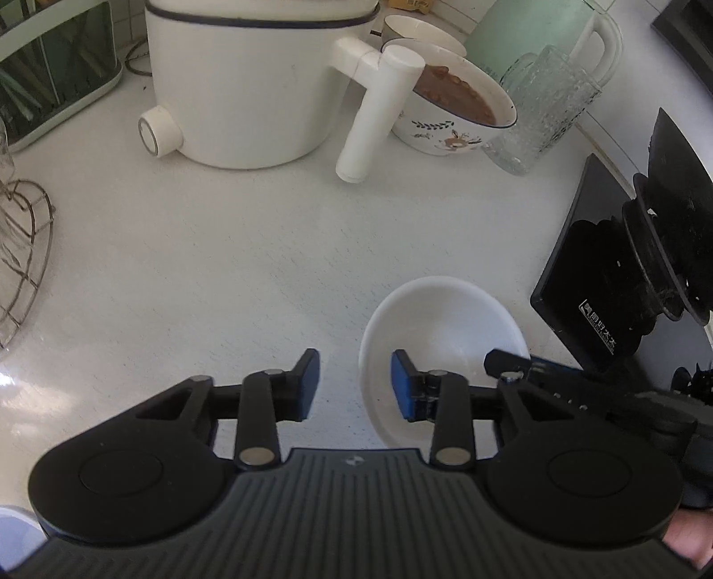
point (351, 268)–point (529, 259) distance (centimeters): 19
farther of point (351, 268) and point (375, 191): point (375, 191)
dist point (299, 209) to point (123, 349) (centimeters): 16
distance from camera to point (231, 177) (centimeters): 24
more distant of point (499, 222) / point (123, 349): point (499, 222)
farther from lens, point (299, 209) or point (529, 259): point (529, 259)
